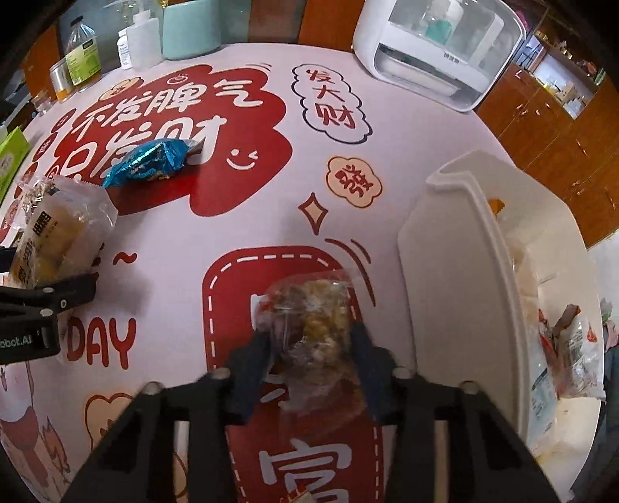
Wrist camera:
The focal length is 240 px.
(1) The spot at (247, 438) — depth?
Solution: In camera coordinates, the spot at (247, 438) has a depth of 10.3 centimetres.
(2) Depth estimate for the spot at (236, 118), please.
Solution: The spot at (236, 118) is at a depth of 19.1 centimetres.
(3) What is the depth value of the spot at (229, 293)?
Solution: The distance between the lens and the spot at (229, 293) is 13.2 centimetres.
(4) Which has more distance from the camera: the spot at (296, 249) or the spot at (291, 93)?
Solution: Between the spot at (291, 93) and the spot at (296, 249), the one lying at greater depth is the spot at (291, 93).
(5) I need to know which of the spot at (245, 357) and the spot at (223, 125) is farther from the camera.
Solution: Of the spot at (245, 357) and the spot at (223, 125), the one with the larger depth is the spot at (223, 125).
